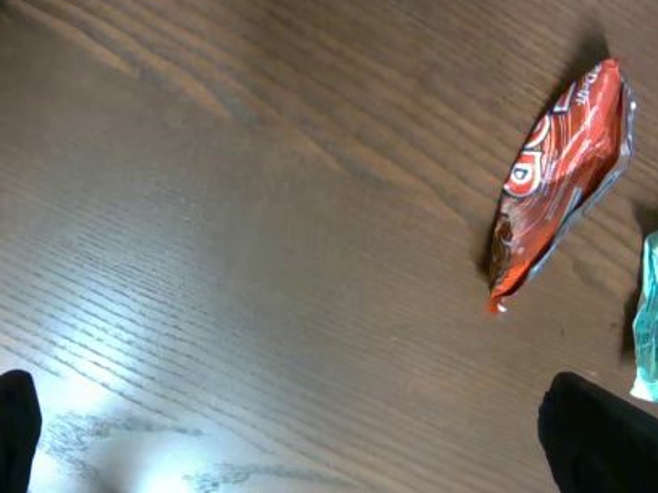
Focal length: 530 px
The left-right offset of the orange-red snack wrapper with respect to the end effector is 17.4 cm to the right.
